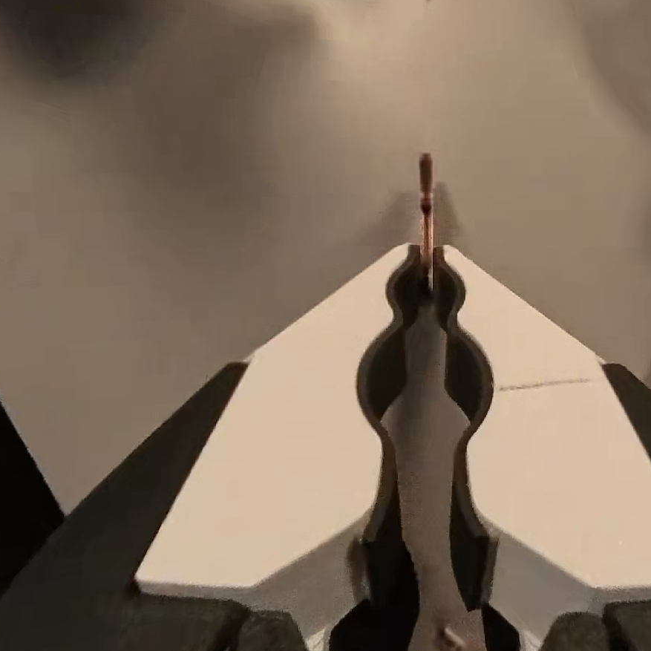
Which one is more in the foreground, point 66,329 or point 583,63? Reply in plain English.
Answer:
Point 583,63 is in front.
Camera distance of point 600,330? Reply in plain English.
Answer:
Somewhere near 0.14 m.
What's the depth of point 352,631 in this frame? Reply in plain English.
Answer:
Estimated at 0.16 m.
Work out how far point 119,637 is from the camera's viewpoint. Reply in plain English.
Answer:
About 0.07 m from the camera.
